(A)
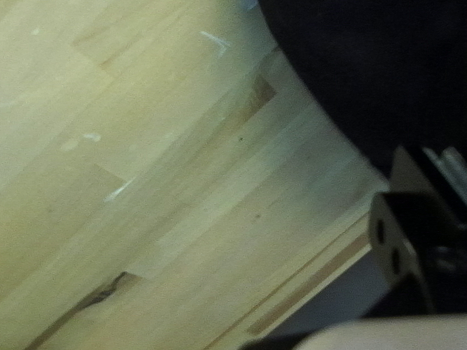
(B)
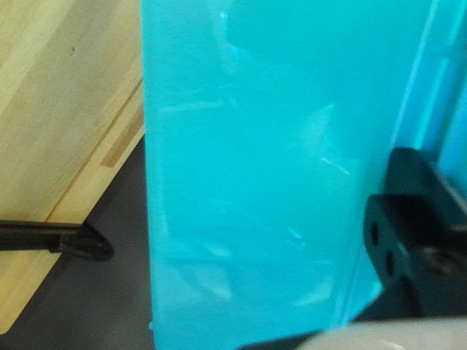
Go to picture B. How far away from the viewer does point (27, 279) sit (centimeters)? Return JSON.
{"result_cm": 63.1}
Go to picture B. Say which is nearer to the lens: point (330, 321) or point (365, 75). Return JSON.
{"result": "point (365, 75)"}
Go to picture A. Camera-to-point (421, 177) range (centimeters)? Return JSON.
{"result_cm": 15.4}
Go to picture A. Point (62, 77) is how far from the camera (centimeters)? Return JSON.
{"result_cm": 23.2}
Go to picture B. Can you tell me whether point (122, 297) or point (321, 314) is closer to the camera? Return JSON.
{"result": "point (321, 314)"}
